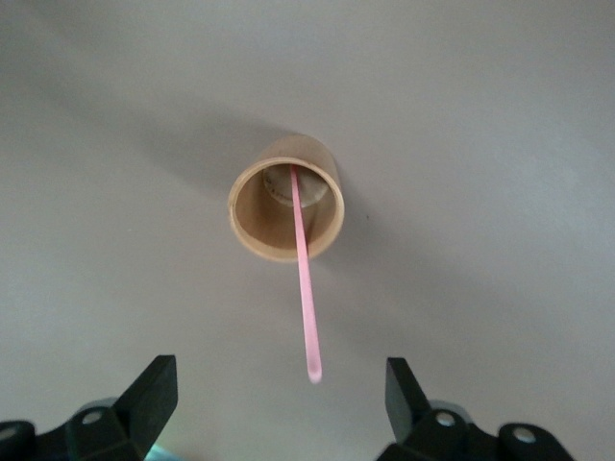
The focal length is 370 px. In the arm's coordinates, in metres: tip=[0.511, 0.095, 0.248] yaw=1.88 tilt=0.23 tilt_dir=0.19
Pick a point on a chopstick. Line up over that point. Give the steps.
Chopstick: at (305, 279)
Spot straight below the gripper: (297, 262)
Offset right in the image ≈ 0.006 m
Offset up in the image ≈ -0.007 m
Image right, in the arm's axes = (cos(yaw), sin(yaw)) = (cos(1.88), sin(1.88)) = (-0.304, 0.953)
Image up, in the arm's axes = (-sin(yaw), cos(yaw)) = (-0.953, -0.304)
Move = offset right × image right + offset up × image up = 0.006 × (-0.304, 0.953) + (-0.007) × (-0.953, -0.304) = (0.005, 0.008) m
Goal = tip + move = (0.511, 0.095) + (0.005, 0.008) = (0.516, 0.103) m
Length of the move = √(0.005² + 0.008²) = 0.009 m
Lined up before the move (within 0.02 m)? 0.009 < 0.02, so yes
